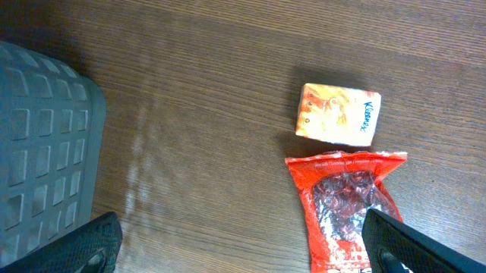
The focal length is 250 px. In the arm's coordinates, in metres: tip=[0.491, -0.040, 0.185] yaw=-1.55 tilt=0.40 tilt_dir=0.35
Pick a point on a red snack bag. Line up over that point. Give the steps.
Red snack bag: pixel (338, 177)
Spot straight below the gripper: (265, 154)
Offset right in the picture ≈ 0.075 m
Offset up in the picture ≈ -0.017 m
Picture right, in the arm's axes = (cos(yaw), sin(yaw)) = (cos(-1.55), sin(-1.55)) = (0.021, -1.000)
Picture up, in the arm's axes = (-sin(yaw), cos(yaw)) = (1.000, 0.021)
Move = offset right · picture right + offset up · picture up = 0.075 · (0.021, -1.000) + (-0.017) · (1.000, 0.021) = (-0.015, -0.075) m
Goal = tip + move = (0.491, -0.040) + (-0.015, -0.075) = (0.476, -0.115) m
Distance to move = √((-0.015)² + (-0.075)²) = 0.076 m
Lined up already (within 0.02 m)? 0.076 ≥ 0.02, so no
